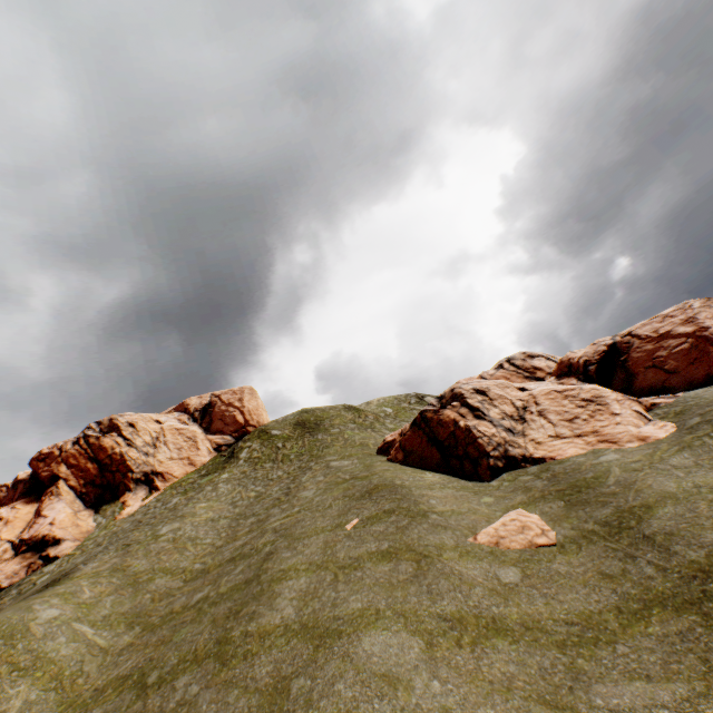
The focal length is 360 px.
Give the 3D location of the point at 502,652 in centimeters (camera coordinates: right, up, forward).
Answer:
(358, -723, 871)

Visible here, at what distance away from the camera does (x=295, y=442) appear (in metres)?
38.5

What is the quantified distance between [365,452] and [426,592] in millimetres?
19979

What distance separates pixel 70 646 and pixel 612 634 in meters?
18.8

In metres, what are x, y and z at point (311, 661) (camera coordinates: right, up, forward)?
(-1.20, -8.09, 9.46)

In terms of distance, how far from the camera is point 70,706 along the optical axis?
11.6 m

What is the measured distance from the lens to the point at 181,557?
814 inches

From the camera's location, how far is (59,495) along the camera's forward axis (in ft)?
117

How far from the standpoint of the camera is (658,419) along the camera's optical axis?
18.1 meters

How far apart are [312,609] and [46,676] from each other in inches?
395

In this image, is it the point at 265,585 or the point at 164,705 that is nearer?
the point at 164,705

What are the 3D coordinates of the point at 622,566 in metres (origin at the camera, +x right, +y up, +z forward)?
(7.58, -5.99, 10.17)

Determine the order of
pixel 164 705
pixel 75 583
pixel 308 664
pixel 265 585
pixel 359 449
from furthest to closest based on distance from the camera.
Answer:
pixel 359 449, pixel 75 583, pixel 265 585, pixel 164 705, pixel 308 664

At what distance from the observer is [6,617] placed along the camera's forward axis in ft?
48.7

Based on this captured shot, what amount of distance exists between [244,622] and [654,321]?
29.5 metres

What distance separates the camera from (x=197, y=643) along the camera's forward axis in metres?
12.2

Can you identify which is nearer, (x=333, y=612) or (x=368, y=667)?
(x=368, y=667)

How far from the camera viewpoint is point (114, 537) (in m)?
27.8

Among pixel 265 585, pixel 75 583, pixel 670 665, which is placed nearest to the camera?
pixel 670 665

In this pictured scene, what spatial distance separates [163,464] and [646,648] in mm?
44265

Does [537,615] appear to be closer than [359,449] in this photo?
Yes

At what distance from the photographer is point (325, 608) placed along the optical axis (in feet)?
37.5

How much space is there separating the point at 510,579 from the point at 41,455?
4859 centimetres
